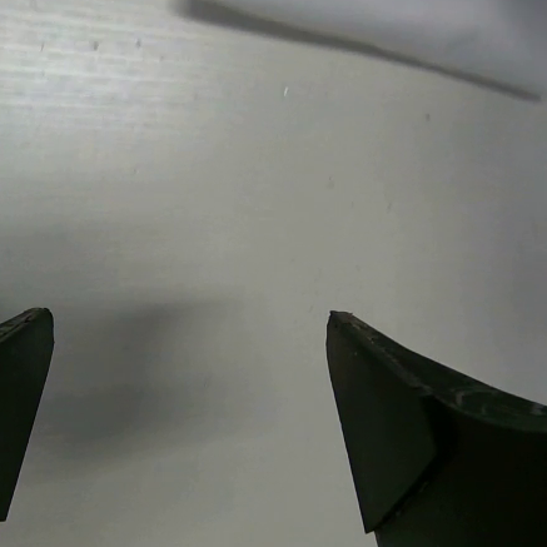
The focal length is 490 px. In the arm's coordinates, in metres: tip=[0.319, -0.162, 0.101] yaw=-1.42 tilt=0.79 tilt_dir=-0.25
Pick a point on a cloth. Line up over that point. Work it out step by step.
Cloth: pixel (502, 23)
Spot straight below the gripper: (126, 271)
Offset right in the image ≈ 0.211 m
Offset up in the image ≈ 0.129 m
Image right, in the arm's axes = (cos(yaw), sin(yaw)) = (cos(-1.42), sin(-1.42)) = (0.150, -0.989)
Image up, in the arm's axes = (-sin(yaw), cos(yaw)) = (0.989, 0.150)
Move = offset right × image right + offset up × image up = 0.211 × (0.150, -0.989) + 0.129 × (0.989, 0.150) = (0.159, -0.189) m
New position = tip + move = (0.319, -0.162) + (0.159, -0.189) = (0.478, -0.351) m
Distance to move = √(0.159² + (-0.189)²) = 0.247 m
Lined up before the move (within 0.02 m)? 0.247 ≥ 0.02, so no
